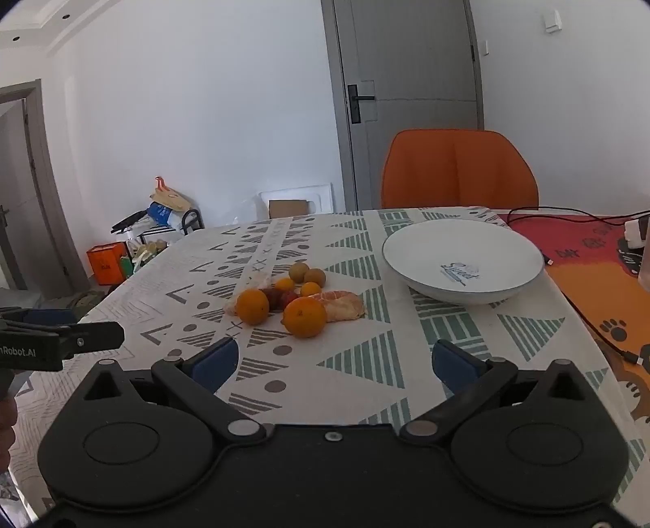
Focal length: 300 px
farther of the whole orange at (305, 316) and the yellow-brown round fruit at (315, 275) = yellow-brown round fruit
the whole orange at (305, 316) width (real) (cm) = 4.1
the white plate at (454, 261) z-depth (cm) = 38.8
